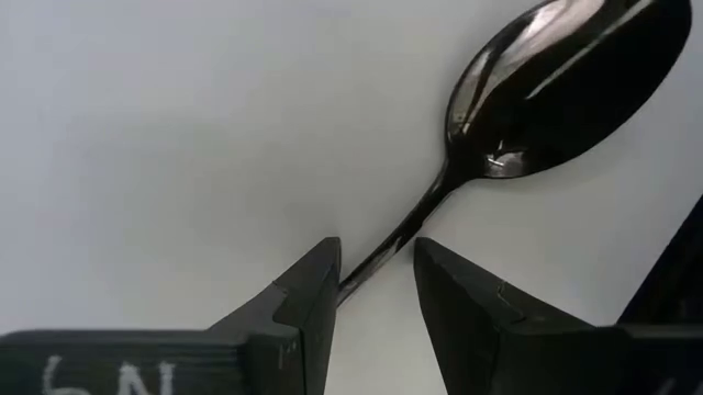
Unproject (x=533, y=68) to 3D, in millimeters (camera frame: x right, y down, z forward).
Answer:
(42, -29, 81)

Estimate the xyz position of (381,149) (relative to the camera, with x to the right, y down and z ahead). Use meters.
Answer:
(0.008, -0.011, 0.094)

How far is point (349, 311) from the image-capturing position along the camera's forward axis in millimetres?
111

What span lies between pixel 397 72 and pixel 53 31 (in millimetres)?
83

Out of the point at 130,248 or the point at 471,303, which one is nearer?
the point at 471,303

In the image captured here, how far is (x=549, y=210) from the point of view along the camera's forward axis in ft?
0.327

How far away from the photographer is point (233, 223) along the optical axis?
101 millimetres

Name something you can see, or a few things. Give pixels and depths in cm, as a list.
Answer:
- black spoon (560, 88): 8.2 cm

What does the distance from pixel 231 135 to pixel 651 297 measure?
0.436ft

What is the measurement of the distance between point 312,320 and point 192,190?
56mm

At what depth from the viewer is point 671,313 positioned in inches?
4.25

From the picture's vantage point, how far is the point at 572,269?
10.6 cm

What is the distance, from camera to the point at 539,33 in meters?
0.079

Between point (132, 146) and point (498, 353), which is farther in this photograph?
point (132, 146)

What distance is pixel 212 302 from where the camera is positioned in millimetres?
110

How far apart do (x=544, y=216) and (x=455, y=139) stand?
37 millimetres

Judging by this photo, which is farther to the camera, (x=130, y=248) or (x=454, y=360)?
(x=130, y=248)

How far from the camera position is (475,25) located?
3.29 inches
